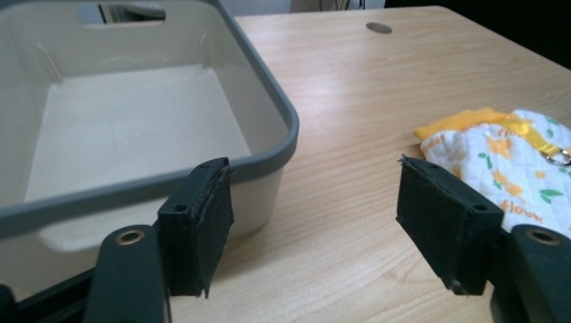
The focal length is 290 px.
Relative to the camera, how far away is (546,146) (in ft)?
0.818

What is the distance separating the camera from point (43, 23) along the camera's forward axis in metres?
0.292

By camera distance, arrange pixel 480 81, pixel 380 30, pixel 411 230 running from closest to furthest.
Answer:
1. pixel 411 230
2. pixel 480 81
3. pixel 380 30

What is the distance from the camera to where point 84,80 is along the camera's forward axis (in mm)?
331

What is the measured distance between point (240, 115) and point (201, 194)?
0.220 m

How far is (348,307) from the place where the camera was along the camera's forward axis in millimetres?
192

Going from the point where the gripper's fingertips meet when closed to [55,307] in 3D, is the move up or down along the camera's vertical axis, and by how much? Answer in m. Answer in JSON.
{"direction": "down", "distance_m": 0.021}

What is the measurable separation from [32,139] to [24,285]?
0.499ft

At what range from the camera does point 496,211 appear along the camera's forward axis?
66mm

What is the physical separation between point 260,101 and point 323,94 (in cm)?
15.9

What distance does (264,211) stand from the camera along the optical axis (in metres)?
0.207

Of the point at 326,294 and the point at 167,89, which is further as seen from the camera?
the point at 167,89

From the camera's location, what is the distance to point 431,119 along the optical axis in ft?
1.150

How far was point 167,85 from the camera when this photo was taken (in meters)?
0.338

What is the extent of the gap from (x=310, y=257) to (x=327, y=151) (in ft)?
0.380

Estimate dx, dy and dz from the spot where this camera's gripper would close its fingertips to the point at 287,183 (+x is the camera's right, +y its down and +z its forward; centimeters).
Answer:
(-0.8, 1.2, 14.5)

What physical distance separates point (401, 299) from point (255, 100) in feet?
0.592

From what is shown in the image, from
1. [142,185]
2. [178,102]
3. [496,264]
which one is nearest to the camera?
[496,264]

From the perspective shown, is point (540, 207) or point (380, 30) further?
point (380, 30)

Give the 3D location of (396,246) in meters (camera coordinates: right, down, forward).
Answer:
(0.086, 0.066, 0.227)

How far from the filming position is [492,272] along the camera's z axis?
0.068m

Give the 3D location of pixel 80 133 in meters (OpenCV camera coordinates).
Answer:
(-0.194, -0.026, 0.274)

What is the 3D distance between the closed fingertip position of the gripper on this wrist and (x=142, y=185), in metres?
0.076

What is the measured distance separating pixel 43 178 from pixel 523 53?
72.4 cm

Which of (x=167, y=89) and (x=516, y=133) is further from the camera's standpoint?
(x=167, y=89)

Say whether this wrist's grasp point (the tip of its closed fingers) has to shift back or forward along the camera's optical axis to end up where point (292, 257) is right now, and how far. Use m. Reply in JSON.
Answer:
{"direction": "forward", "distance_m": 0.098}

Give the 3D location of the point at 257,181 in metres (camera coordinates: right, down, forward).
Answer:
(-0.016, 0.011, 0.168)
